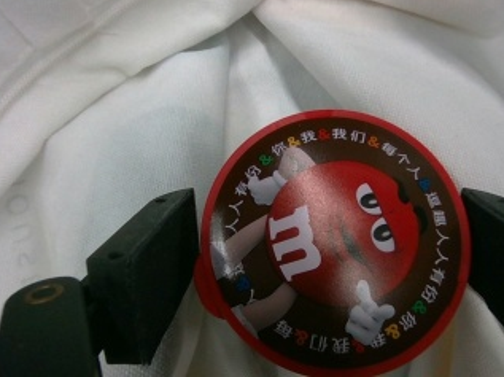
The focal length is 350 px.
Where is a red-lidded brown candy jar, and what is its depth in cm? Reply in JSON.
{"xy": [334, 240], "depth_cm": 7.8}
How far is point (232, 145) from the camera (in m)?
0.159
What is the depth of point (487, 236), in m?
0.077
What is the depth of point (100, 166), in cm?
12.1
